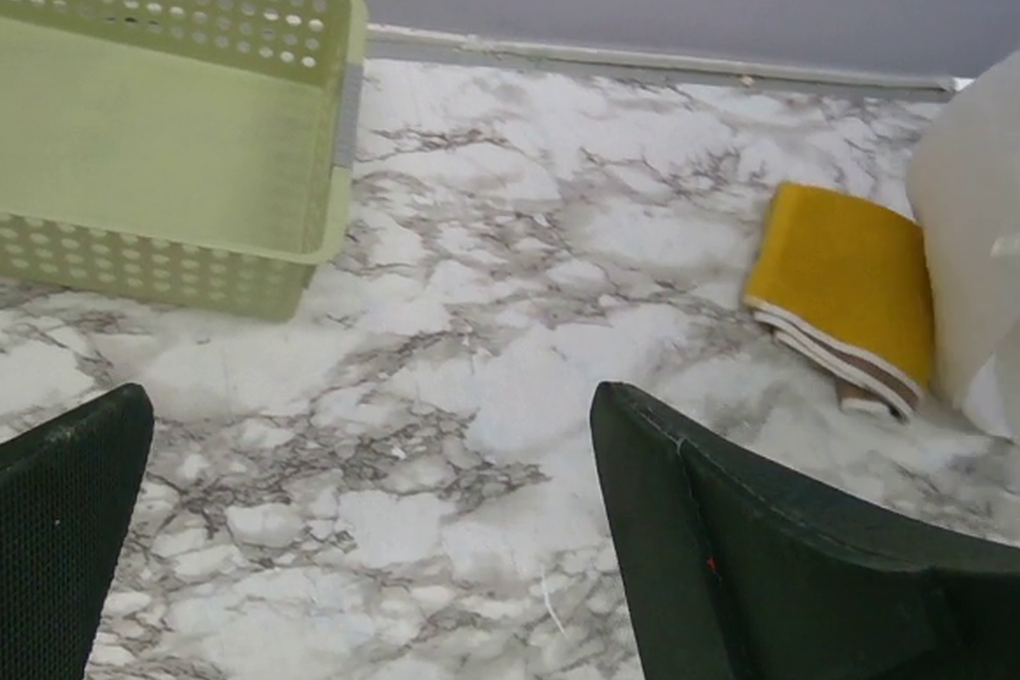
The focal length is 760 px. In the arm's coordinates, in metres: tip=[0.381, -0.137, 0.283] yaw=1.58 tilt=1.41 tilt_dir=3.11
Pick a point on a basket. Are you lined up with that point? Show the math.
Basket: pixel (67, 111)
Where the gripper would land if it went straight down: (247, 611)
Gap right in the picture ≈ -0.143 m
Gap up in the picture ≈ 0.289 m
Picture right, in the arm's axes = (cos(yaw), sin(yaw)) = (cos(1.58), sin(1.58)) = (-0.009, 1.000)
Picture up, in the arm's axes = (-sin(yaw), cos(yaw)) = (-1.000, -0.009)
Move = gap right × picture right + gap up × picture up = -0.143 × (-0.009, 1.000) + 0.289 × (-1.000, -0.009) = (-0.288, -0.146) m
Goal = tip + move = (0.381, -0.137) + (-0.288, -0.146) = (0.093, -0.283) m
Length of the move = √((-0.288)² + (-0.146)²) = 0.323 m
Lined up (within 0.02 m)? 0.323 ≥ 0.02, so no
